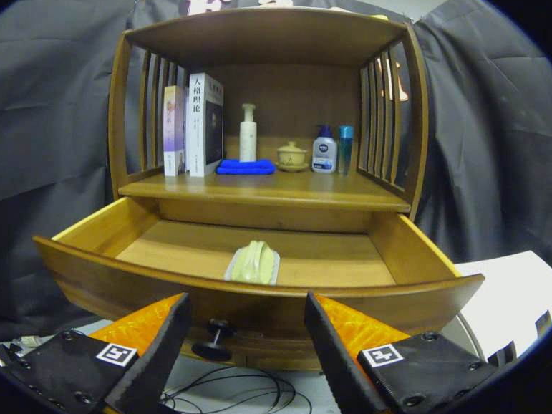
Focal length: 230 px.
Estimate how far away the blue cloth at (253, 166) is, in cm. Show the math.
Physical span ≈ 13.1 cm
Opposite edges: (218, 166), (274, 166)
Span in the image = 274 - 218 = 56 px
Depth = focal length * physical span / span in the image = 230 * 13.1 / 56 = 53.8 cm
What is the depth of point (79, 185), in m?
0.744
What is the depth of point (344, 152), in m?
0.533
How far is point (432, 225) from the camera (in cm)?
84.6
